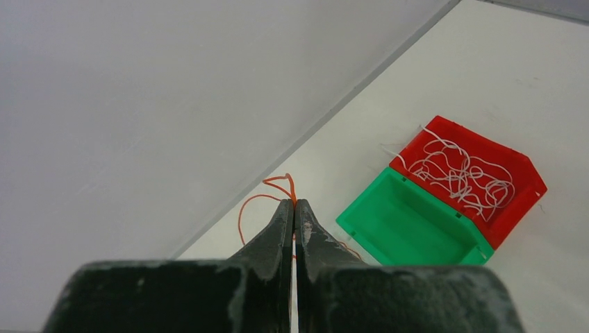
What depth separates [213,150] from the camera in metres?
0.55

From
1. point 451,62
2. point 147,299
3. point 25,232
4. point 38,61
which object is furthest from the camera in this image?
point 451,62

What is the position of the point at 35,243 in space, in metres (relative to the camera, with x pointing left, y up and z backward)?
(0.389, -0.113, -0.439)

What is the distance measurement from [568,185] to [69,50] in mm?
687

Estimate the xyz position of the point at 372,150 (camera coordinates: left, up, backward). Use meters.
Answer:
(-0.143, 0.032, -0.584)

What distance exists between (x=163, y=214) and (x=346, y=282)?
0.59 meters

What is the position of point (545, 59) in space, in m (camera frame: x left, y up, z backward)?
(-0.456, 0.201, -0.550)

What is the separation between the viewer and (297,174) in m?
0.62

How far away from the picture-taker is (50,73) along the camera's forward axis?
34.2cm

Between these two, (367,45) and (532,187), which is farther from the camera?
(367,45)

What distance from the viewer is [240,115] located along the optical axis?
1.768 feet

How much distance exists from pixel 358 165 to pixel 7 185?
20.67 inches

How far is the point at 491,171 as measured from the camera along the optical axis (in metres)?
0.45

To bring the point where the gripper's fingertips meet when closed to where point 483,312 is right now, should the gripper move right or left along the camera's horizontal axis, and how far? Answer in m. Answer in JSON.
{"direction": "right", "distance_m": 0.021}

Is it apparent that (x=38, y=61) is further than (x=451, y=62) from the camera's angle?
No

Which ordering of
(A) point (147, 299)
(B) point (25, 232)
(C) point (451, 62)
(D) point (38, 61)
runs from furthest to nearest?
(C) point (451, 62), (B) point (25, 232), (D) point (38, 61), (A) point (147, 299)

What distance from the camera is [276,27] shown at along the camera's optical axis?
0.49 meters

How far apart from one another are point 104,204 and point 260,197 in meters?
0.27

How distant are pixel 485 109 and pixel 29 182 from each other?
2.369 ft

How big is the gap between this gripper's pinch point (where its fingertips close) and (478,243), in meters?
0.35

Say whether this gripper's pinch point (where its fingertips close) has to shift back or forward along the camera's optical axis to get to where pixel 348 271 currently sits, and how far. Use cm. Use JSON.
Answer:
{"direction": "back", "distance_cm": 11.6}

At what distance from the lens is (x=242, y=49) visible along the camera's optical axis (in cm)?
47.2

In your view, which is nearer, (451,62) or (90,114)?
(90,114)

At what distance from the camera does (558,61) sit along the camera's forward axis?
0.54 m

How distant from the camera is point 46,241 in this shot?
448mm

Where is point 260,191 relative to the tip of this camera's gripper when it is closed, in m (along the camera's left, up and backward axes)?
(0.080, -0.031, -0.482)

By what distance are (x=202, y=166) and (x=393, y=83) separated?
43.5 centimetres
